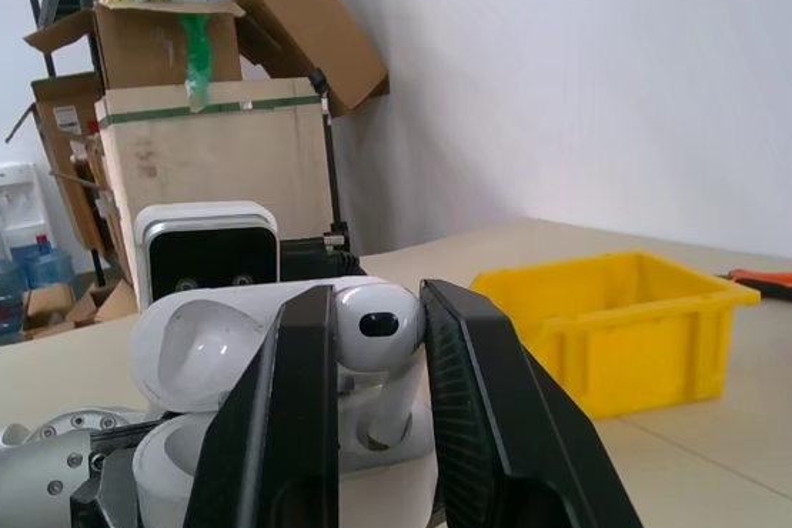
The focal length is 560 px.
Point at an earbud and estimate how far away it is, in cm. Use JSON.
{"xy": [376, 330], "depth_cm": 9.1}
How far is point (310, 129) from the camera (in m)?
1.063
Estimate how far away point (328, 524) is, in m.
0.062
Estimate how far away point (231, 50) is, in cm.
103.4
